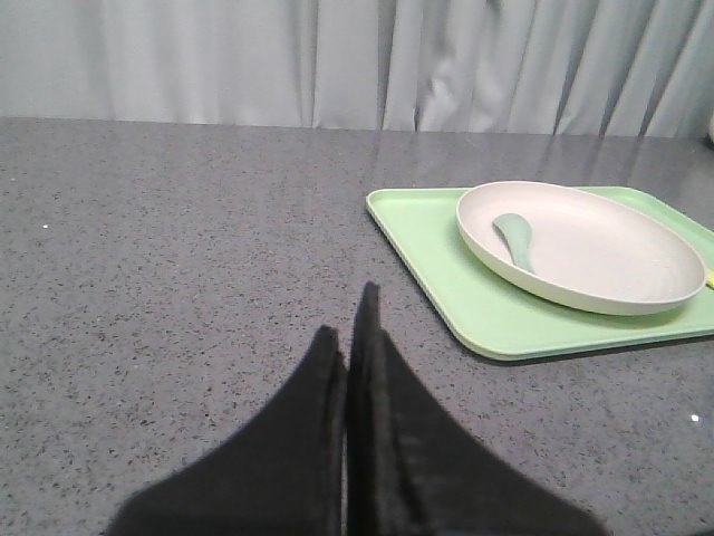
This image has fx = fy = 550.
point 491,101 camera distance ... 0.861m.
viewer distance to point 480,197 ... 0.572m.
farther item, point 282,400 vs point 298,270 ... Point 298,270.
